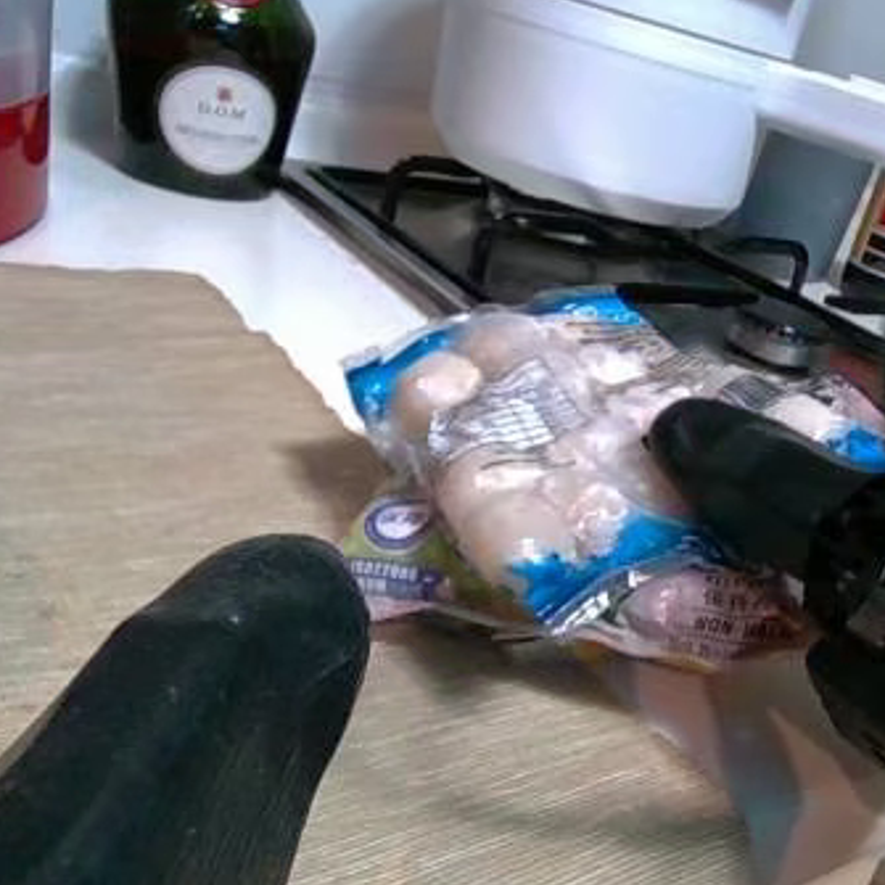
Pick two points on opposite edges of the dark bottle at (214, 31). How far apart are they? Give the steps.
Real span: about 9.7 cm
Edge pixels: (110, 39), (310, 25)
Apparent span = sqrt((310 - 110)^2 + (39 - 25)^2) = 200 px
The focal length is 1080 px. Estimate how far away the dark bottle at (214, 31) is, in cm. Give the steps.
Distance from the camera = focal length * real span / apparent span = 1080 * 9.7 / 200 = 52.4 cm
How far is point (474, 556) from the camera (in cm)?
22.2
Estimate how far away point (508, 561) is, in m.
0.217
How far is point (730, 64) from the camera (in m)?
0.533
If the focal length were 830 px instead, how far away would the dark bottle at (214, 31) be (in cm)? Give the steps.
Distance from the camera = focal length * real span / apparent span = 830 * 9.7 / 200 = 40.3 cm
